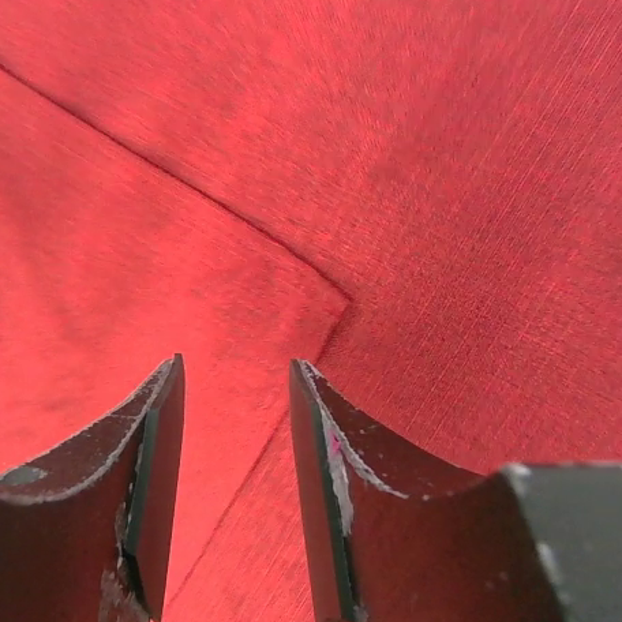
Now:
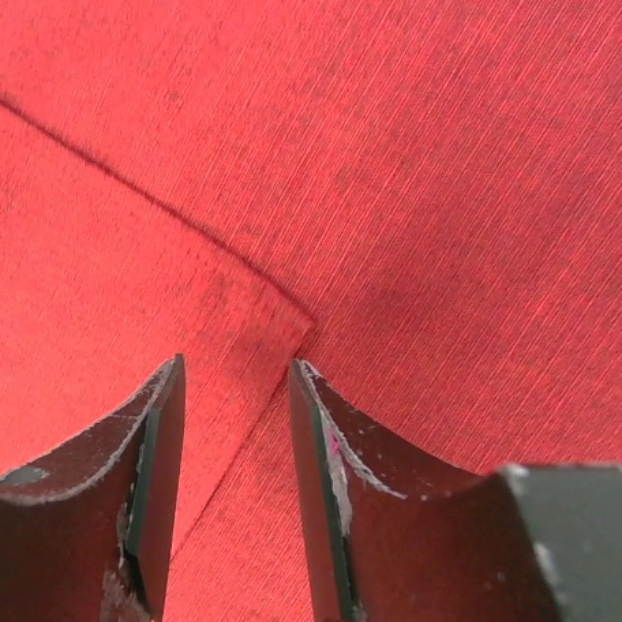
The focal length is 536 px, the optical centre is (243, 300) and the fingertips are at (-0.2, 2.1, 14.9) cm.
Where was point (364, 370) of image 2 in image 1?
[395, 343]
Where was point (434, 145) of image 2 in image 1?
[455, 144]
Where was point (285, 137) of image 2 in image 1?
[325, 140]
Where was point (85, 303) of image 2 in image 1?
[148, 288]
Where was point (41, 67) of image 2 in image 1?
[110, 84]
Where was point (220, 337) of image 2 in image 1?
[267, 315]
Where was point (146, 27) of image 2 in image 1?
[202, 49]
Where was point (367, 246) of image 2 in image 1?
[397, 233]
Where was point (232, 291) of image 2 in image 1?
[278, 275]
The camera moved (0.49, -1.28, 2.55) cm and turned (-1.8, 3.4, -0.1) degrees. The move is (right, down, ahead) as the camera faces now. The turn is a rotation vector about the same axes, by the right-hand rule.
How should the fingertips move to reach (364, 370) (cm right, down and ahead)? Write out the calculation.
In image 1: (395, 343)
Lens distortion: small
Without the rotation = (395, 343) rotated by (1.8, -3.4, 0.1) degrees = (361, 326)
Parallax in y = 326 - 370 = -44 px
Pixels from centre = 326 - 300 = 26 px
Depth = (focal length * move down - pixels from centre * move ahead) / parallax = (536 * (-1.28) - 26 * 2.55) / (-44) = (-686.08 - 66.3) / (-44) = -752.38 / (-44) = 17.1 cm
Right of the camera = (x - centre x) * depth / focal length = (364 - 243) * 17.1 / 536 = 3.9 cm
Down from the camera = (y - centre y) * depth / focal length = (370 - 300) * 17.1 / 536 = 2.2 cm
From the fingertips = (right, down, depth) - fingertips = (3.9, 2.2, 17.1) - (-0.2, 2.1, 14.9) = (4.1, 0.1, 2.2) cm
Would the fingertips close on that exact spot? maybe
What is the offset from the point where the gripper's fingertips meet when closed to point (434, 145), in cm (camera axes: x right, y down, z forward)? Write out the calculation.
In image 1: (455, 144)
Lens distortion: small
Without the rotation = (455, 144) rotated by (1.8, -3.4, 0.1) degrees = (421, 129)
Parallax in y = 129 - 145 = -16 px
Pixels from centre = 129 - 300 = -171 px
Depth = (focal length * move down - pixels from centre * move ahead) / parallax = (536 * (-1.28) - (-171) * 2.55) / (-16) = (-686.08 - (-436.05)) / (-16) = -250.03 / (-16) = 15.6 cm
Right of the camera = (x - centre x) * depth / focal length = (434 - 243) * 15.6 / 536 = 5.6 cm
Down from the camera = (y - centre y) * depth / focal length = (145 - 300) * 15.6 / 536 = -4.5 cm
From the fingertips = (right, down, depth) - fingertips = (5.6, -4.5, 15.6) - (-0.2, 2.1, 14.9) = (5.8, -6.6, 0.7) cm
Would the fingertips close on that exact spot? no
